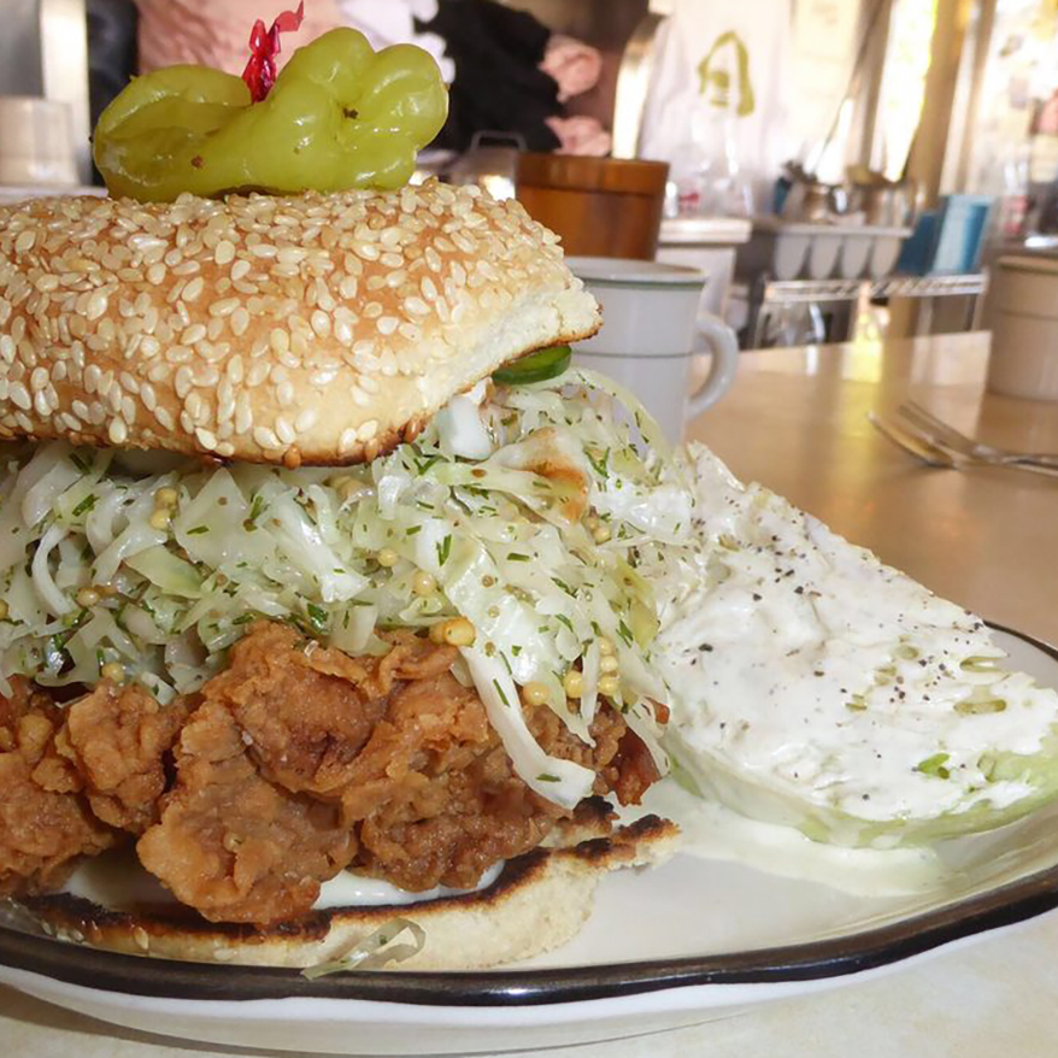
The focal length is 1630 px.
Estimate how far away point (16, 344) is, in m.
0.245
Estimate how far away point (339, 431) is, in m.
0.237
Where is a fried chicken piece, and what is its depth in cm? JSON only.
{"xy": [356, 770], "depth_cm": 23.7}
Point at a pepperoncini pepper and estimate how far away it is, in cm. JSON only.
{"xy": [278, 133], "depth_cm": 25.5}
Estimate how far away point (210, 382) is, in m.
0.234
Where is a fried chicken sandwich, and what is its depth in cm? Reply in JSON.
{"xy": [274, 565], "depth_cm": 25.1}
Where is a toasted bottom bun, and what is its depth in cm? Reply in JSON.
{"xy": [450, 922], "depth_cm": 24.0}
